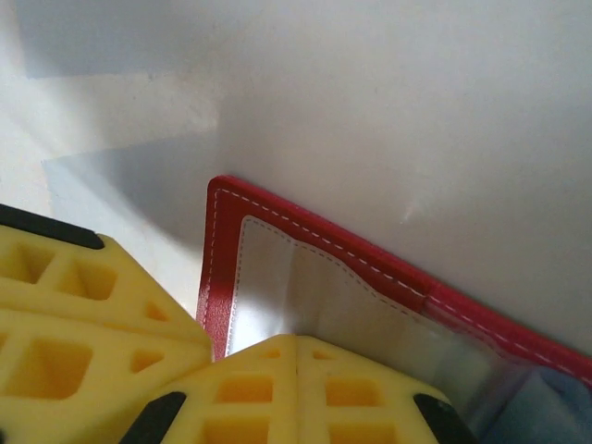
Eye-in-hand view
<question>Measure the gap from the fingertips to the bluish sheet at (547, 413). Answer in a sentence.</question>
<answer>Measured at the fingertips, my distance to the bluish sheet at (547, 413) is 2.1in.</answer>
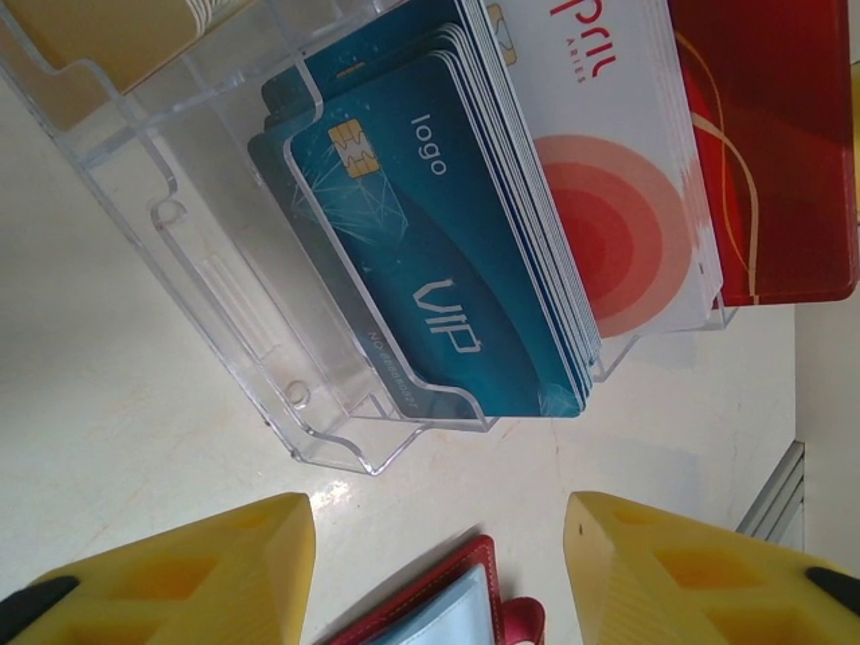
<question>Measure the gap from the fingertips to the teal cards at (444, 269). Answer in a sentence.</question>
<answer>Measured at the fingertips, my distance to the teal cards at (444, 269) is 2.0in.</answer>
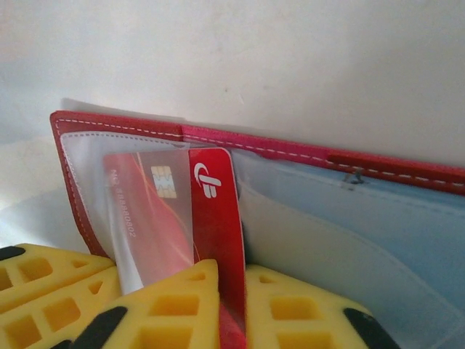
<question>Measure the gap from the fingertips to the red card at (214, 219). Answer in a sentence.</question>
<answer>Measured at the fingertips, my distance to the red card at (214, 219) is 0.9in.</answer>
